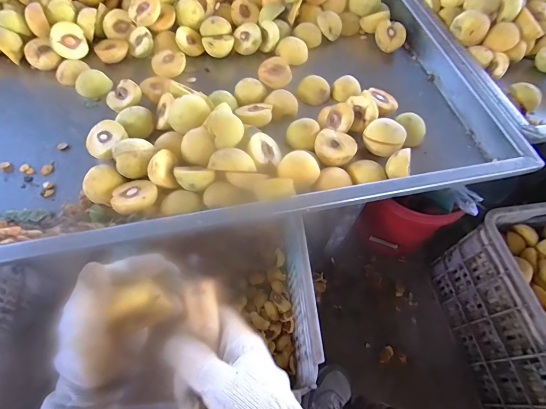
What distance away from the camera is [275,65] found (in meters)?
0.60

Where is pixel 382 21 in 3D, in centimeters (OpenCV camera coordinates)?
(22.6, -37.8, 68.3)

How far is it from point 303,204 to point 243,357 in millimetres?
237

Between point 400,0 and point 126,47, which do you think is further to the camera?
point 400,0

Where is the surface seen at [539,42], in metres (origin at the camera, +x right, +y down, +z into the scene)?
(0.547, -0.332, 0.688)

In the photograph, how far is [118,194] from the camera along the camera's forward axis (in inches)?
17.52

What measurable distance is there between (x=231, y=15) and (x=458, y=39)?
1.509 feet

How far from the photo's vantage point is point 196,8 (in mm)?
652

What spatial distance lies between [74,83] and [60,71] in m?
0.03

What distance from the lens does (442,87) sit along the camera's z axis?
0.65 metres

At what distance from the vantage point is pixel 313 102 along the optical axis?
0.59 meters

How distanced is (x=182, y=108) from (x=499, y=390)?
0.84 meters

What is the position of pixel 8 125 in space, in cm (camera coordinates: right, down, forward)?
(-45.4, -13.5, 54.0)

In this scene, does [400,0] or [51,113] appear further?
[400,0]

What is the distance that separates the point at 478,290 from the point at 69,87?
0.93 m

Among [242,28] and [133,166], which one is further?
[242,28]

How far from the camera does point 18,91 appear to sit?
58.3cm

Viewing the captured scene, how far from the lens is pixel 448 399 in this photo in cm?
78.9

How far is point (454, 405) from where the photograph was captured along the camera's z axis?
0.77 meters

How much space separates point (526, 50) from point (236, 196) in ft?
2.11

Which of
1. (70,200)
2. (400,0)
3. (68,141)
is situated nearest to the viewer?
(70,200)

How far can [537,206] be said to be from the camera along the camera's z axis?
67.5 centimetres

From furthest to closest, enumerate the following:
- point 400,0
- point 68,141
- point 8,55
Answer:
point 400,0, point 8,55, point 68,141
